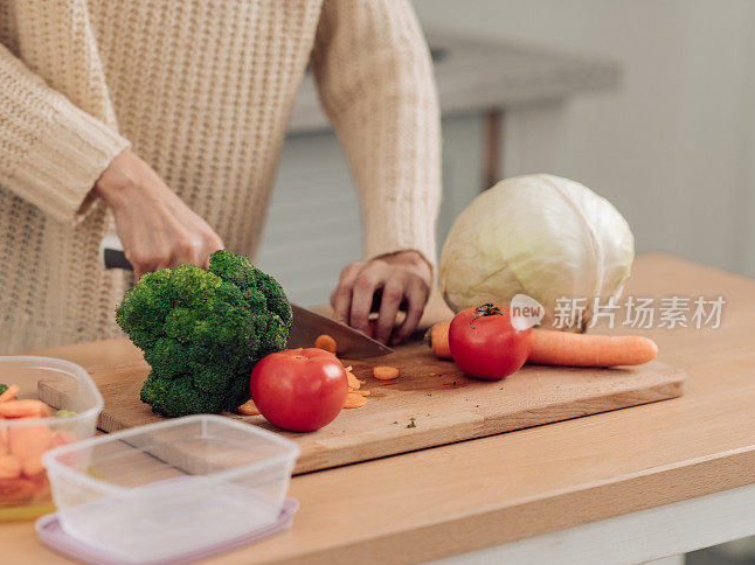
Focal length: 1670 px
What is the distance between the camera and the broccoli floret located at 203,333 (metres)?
1.30 metres

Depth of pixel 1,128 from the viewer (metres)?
1.55 metres

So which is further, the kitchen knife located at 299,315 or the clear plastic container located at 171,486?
The kitchen knife

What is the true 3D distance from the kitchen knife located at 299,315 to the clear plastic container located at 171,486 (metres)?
0.43 metres

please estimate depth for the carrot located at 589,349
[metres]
1.45 metres

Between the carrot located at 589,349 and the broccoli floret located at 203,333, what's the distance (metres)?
0.36 metres

